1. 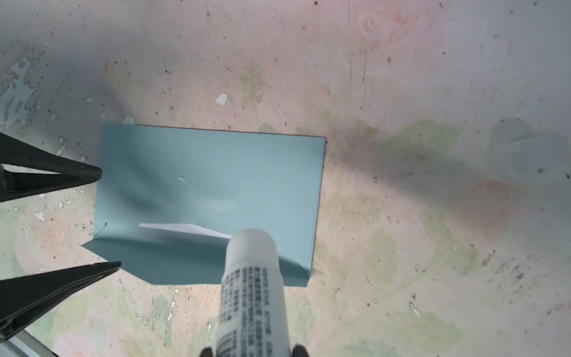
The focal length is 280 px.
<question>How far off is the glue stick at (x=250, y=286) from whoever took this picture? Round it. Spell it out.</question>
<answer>nine centimetres</answer>
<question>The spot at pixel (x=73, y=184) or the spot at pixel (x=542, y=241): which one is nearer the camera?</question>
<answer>the spot at pixel (x=73, y=184)</answer>
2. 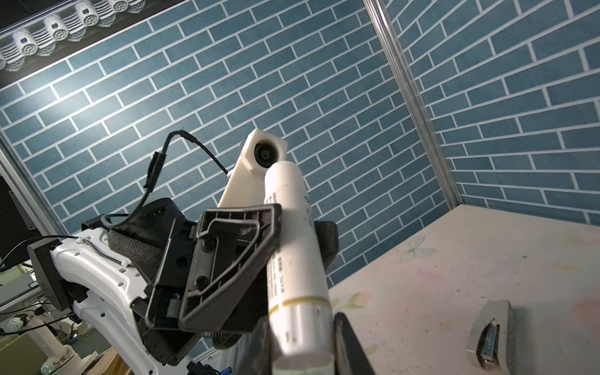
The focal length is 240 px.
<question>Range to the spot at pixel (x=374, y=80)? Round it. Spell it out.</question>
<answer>seventy-three centimetres</answer>
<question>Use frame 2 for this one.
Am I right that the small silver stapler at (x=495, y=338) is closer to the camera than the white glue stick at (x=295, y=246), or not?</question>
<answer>nope</answer>
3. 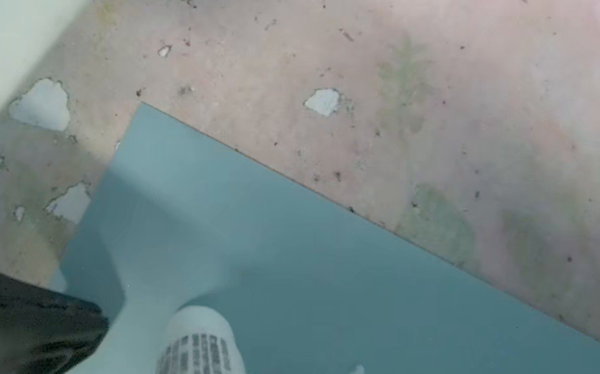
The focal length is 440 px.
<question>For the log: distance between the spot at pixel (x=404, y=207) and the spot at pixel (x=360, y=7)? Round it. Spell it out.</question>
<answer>seven centimetres</answer>
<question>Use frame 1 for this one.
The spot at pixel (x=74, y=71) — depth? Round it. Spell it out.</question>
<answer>twenty-seven centimetres</answer>
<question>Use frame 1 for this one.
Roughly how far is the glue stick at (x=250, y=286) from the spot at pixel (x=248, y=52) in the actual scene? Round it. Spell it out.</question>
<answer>twenty-one centimetres</answer>
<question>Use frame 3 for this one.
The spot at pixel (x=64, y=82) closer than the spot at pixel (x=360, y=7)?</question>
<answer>yep</answer>
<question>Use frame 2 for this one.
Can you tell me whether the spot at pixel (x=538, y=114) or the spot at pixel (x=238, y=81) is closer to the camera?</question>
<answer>the spot at pixel (x=538, y=114)</answer>
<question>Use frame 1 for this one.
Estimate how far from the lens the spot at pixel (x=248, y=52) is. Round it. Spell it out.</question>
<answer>twenty-five centimetres</answer>
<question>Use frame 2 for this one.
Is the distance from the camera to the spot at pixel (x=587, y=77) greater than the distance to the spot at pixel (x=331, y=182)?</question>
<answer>nope</answer>
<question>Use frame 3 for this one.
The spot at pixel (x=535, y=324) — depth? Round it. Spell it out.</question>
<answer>eighteen centimetres</answer>
